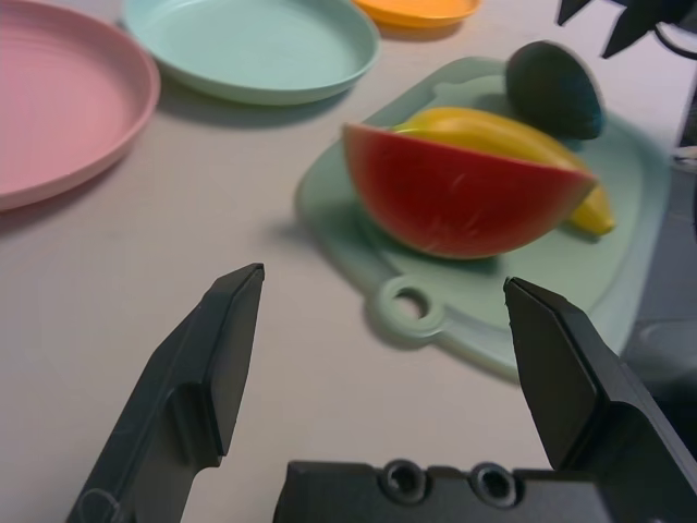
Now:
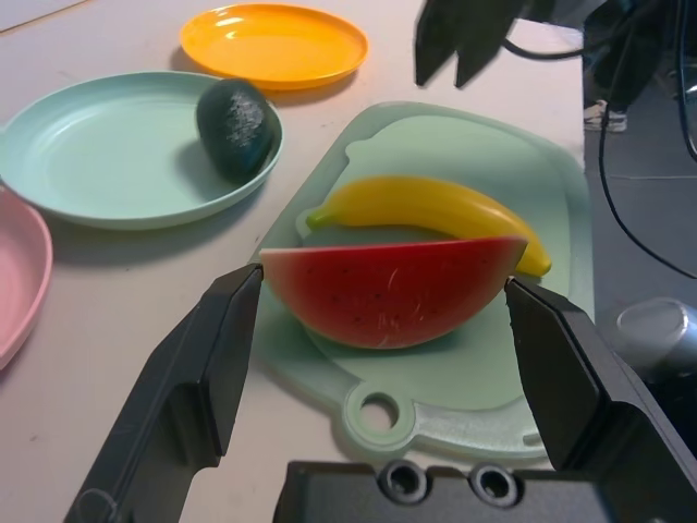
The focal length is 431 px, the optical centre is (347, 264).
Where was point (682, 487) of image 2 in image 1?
on the gripper
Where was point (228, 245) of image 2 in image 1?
[306, 137]
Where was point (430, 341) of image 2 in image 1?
[472, 263]
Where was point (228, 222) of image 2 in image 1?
[310, 119]
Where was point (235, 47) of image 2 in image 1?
out of view
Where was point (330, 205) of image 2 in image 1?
[409, 123]
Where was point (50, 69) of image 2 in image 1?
out of view
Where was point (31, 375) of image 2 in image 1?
[117, 191]
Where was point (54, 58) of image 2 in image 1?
out of view
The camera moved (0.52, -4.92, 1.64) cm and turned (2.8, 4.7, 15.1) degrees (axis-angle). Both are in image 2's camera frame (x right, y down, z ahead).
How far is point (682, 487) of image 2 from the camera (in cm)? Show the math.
Same point in image 1: it moves with the camera, so can't triangulate
Depth ≈ 6.5 cm
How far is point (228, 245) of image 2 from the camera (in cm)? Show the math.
Same point in image 1: (306, 137)
Lens distortion: small
With the camera's turn undone = (306, 137) rotated by (-2.8, -4.7, -15.1) degrees = (242, 177)
Shift in y = 177 - 245 = -68 px
Pixels from centre = 177 - 264 = -87 px
Depth = (focal length · move down - pixels from centre · move ahead) / shift = (431 · (-4.92) - (-87) · 1.64) / (-68) = (-2120.52 - (-142.68)) / (-68) = -1977.84 / (-68) = 29.1 cm
